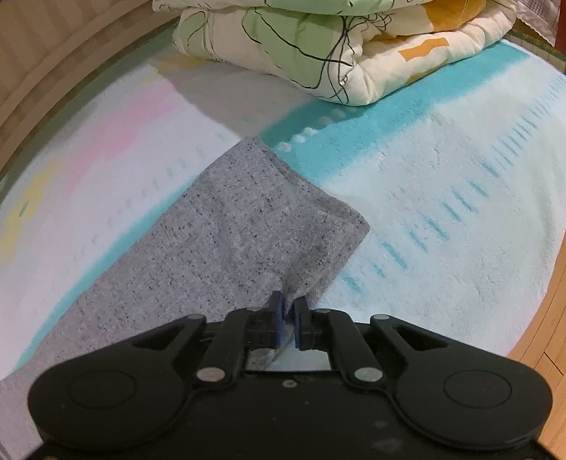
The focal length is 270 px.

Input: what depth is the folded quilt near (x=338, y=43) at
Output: 7.4 inches.
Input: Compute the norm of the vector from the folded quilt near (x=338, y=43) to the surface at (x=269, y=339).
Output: 9.1 inches.
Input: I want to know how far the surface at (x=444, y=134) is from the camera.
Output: 8.2 inches.
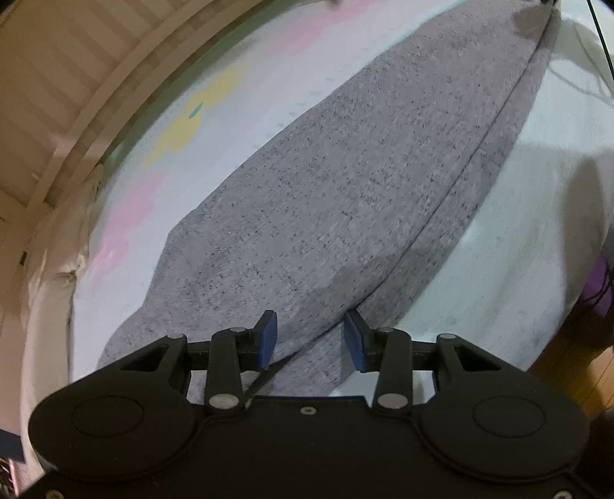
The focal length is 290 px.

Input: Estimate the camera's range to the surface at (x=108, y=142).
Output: 34.6 inches.
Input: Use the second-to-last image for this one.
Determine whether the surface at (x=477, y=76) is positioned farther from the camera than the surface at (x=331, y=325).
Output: Yes.
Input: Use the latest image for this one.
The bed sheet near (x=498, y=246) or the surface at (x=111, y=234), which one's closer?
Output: The bed sheet near (x=498, y=246).
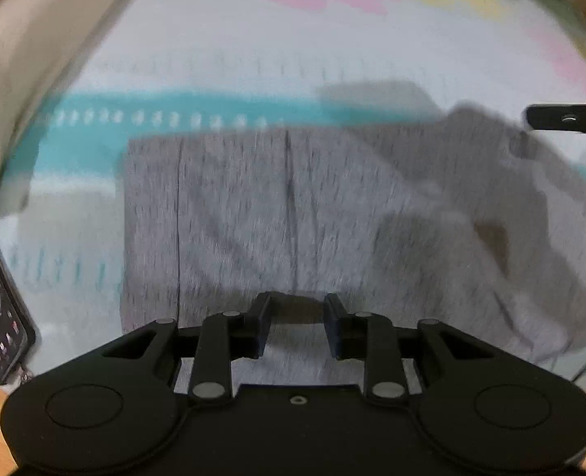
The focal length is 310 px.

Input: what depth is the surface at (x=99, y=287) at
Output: 7.3 inches.
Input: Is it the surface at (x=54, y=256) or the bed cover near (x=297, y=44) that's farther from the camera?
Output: The bed cover near (x=297, y=44).
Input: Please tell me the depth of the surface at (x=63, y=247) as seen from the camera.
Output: 7.4 inches.
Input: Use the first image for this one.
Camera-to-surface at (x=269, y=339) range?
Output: 3.7 inches.
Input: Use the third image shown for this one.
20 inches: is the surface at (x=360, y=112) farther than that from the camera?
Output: No.
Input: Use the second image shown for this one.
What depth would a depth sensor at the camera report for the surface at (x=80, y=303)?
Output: 18.8 inches.
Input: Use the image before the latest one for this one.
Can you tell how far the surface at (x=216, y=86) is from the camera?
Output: 22.6 inches.
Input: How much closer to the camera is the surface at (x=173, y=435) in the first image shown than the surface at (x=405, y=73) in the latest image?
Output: 9.3 inches.
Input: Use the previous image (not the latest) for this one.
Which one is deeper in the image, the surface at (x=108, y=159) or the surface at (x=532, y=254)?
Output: The surface at (x=108, y=159).
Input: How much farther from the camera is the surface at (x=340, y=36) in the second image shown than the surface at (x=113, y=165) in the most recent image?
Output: 6.8 inches.
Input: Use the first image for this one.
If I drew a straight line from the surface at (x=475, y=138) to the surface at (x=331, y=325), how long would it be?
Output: 9.5 inches.
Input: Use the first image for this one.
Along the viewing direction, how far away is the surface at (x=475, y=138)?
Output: 7.8 inches.
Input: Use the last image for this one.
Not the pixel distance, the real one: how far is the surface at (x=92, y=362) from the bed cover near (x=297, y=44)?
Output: 12.2 inches.
